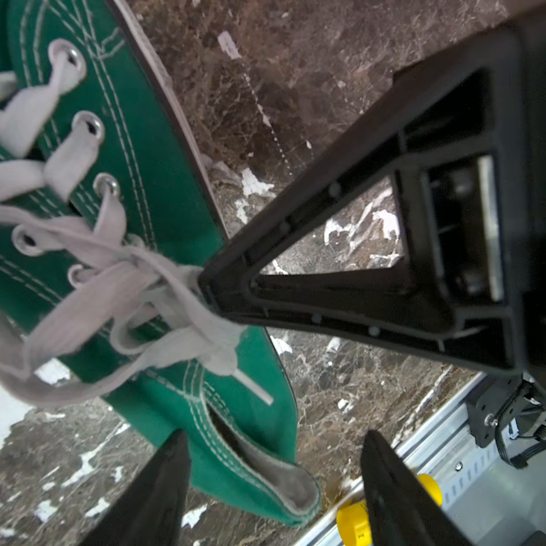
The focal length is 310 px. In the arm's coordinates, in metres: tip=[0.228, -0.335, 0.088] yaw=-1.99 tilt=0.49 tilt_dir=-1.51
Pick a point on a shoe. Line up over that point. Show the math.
Shoe: pixel (22, 141)
Going straight down, the gripper lands at: (205, 339)
Offset right in the picture ≈ -0.056 m
Offset up in the picture ≈ 0.084 m
Picture right, in the arm's axes = (cos(yaw), sin(yaw)) = (cos(-1.99), sin(-1.99)) = (-0.407, -0.913)
Picture up, in the arm's axes = (-sin(yaw), cos(yaw)) = (0.913, -0.407)
Move = offset right × picture right + offset up × picture up = -0.056 × (-0.407, -0.913) + 0.084 × (0.913, -0.407) = (0.099, 0.017) m
New position = tip + move = (0.228, -0.335) + (0.099, 0.017) = (0.327, -0.318) m
Distance to move = √(0.099² + 0.017²) = 0.100 m
Lined up before the move (within 0.02 m)? 0.100 ≥ 0.02, so no
